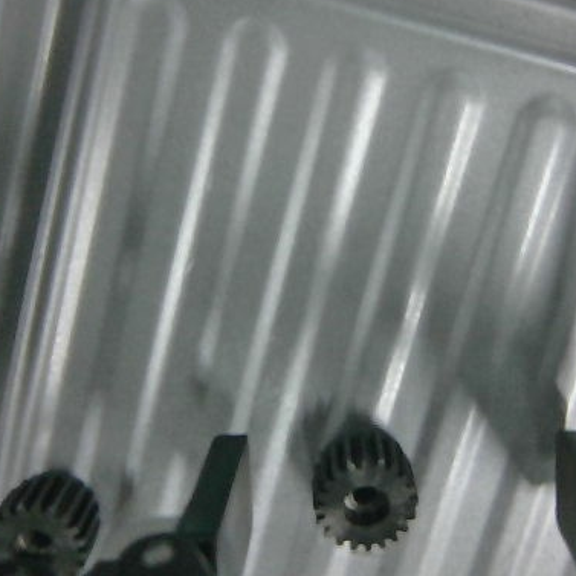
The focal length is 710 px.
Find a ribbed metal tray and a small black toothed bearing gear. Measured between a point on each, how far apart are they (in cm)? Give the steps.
Ribbed metal tray: pixel (317, 147), depth: about 14.3 cm
Small black toothed bearing gear: pixel (364, 488), depth: about 14.5 cm
Gap across the image: about 7.1 cm
Depth gap = 14.5 - 14.3 = 0.2 cm
Total distance = sqrt(gap across the image^2 + depth gap^2) = sqrt(7.1^2 + 0.2^2) = 7.1 cm
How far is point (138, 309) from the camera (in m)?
0.148
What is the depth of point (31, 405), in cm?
15.1
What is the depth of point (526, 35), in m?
0.139
